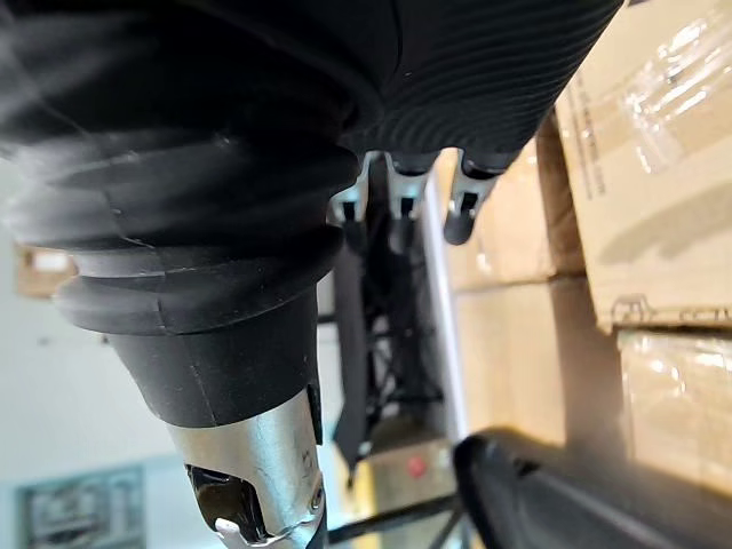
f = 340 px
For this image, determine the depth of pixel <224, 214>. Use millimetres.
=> approx. 49 mm
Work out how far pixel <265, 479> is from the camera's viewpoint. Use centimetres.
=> approx. 8.0 cm
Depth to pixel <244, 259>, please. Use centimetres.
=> approx. 5.7 cm
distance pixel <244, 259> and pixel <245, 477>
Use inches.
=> approx. 2.1 in
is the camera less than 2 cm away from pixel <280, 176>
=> no
